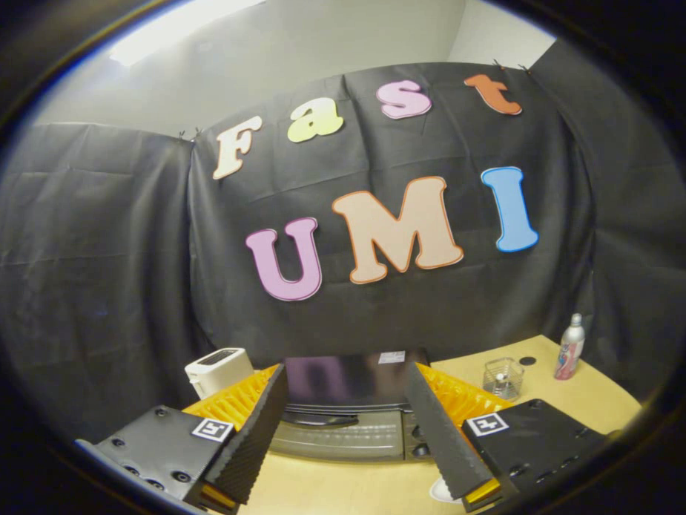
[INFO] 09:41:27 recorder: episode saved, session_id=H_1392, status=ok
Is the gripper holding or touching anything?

No, the gripper is open and nothing is held between its fingers.

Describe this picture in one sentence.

A wide-angle view past two gripper fingers shows a light wooden table with a few items on it, in front of a black curtain with colorful letters.

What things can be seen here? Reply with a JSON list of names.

["gripper fingers", "black curtain", "colorful letters", "table", "dark appliance with a glossy black top", "white box-shaped object", "clear container", "bottle", "ceiling light"]

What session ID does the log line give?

The session ID is H_1392.

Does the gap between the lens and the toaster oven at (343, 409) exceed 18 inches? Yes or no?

No

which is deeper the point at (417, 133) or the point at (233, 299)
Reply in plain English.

the point at (233, 299)

